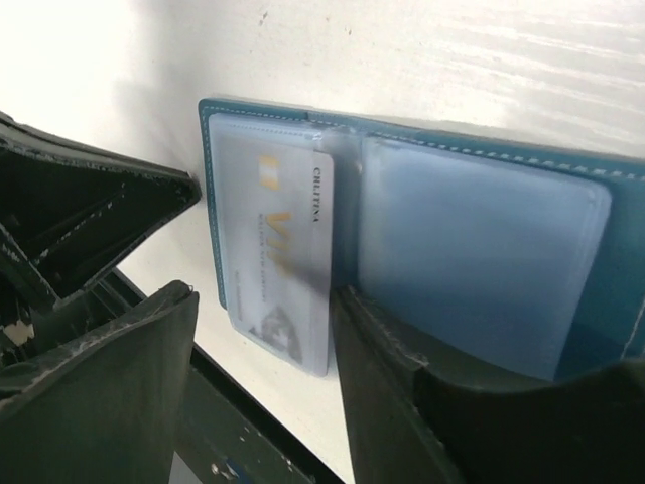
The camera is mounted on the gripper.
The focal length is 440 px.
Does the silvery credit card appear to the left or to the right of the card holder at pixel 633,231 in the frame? left
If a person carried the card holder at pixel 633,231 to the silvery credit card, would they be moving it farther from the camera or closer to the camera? farther
